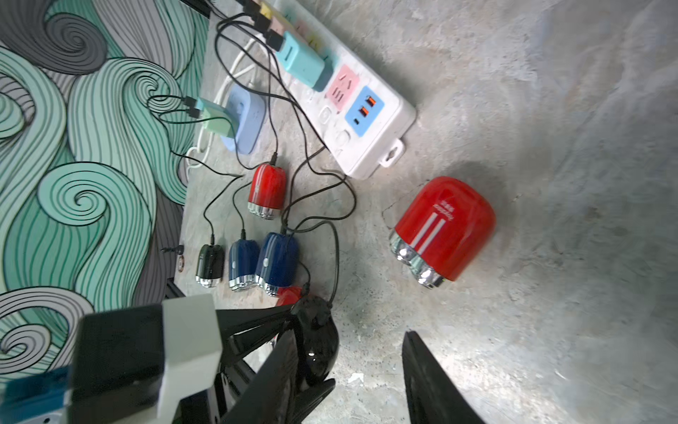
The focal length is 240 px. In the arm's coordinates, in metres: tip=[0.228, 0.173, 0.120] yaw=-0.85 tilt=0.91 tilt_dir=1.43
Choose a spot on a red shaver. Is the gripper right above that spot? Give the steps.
Red shaver: pixel (446, 227)
Going straight down, the gripper lands at: (443, 303)
Error right in the picture ≈ 0.014 m
Error up in the picture ≈ 0.051 m
Picture right, in the arm's axes = (cos(yaw), sin(yaw)) = (cos(-0.85), sin(-0.85)) = (0.660, -0.751)
Picture up, in the arm's axes = (-sin(yaw), cos(yaw)) = (0.751, 0.660)
Move = error right × picture right + error up × picture up = 0.014 × (0.660, -0.751) + 0.051 × (0.751, 0.660) = (0.048, 0.023) m
Target = tip + move = (0.228, 0.173) + (0.048, 0.023) = (0.276, 0.196) m
Distance to move = √(0.048² + 0.023²) = 0.053 m
Lined up (within 0.02 m)? 0.053 ≥ 0.02, so no
